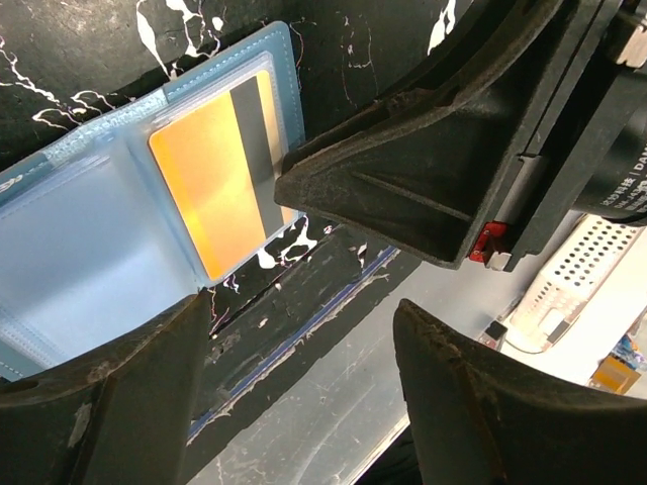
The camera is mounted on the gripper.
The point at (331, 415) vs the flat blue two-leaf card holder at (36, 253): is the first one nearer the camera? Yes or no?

No

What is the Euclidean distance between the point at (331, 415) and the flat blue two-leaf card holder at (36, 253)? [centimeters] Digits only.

37.8

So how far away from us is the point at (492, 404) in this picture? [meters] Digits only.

0.067

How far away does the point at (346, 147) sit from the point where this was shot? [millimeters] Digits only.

163

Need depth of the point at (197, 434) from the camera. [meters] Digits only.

0.289

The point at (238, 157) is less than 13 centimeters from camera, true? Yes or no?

No

